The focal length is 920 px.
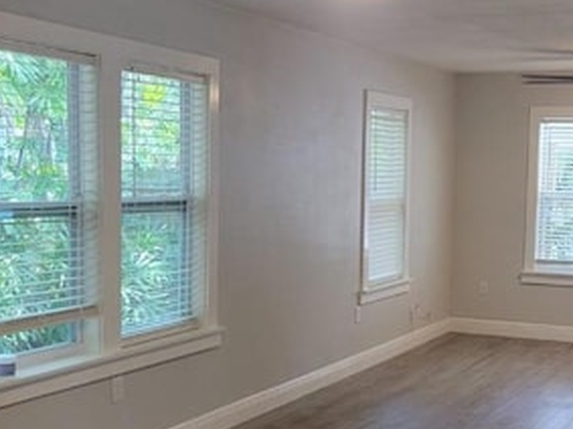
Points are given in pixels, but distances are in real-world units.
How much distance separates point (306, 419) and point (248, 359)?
501 mm

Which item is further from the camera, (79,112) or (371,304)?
(371,304)

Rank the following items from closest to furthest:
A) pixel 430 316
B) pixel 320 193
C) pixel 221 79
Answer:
pixel 221 79 → pixel 320 193 → pixel 430 316

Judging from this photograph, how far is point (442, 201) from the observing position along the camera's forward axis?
8.12m

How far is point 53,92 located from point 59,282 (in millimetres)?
819

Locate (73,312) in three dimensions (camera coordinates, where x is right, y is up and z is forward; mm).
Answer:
(-938, -443, 4222)

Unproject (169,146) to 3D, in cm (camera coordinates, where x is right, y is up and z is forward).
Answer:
(-58, 34, 478)

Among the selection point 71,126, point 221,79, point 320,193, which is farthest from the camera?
point 320,193

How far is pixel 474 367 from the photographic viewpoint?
6885 mm

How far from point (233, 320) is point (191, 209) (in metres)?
0.73

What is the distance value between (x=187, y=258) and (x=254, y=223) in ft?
1.89

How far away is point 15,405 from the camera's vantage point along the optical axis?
154 inches

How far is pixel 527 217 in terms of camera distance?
8040 millimetres

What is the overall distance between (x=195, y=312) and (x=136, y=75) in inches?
51.0

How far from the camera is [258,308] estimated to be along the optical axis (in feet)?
18.0

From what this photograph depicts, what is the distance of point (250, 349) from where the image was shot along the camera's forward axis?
5.43 meters

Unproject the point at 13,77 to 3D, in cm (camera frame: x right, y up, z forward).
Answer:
(-109, 54, 391)

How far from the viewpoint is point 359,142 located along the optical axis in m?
6.59

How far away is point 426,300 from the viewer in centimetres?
790

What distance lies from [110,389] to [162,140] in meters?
1.25

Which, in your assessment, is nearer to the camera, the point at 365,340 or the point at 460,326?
the point at 365,340

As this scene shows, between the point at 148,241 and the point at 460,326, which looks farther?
the point at 460,326

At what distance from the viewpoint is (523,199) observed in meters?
8.06
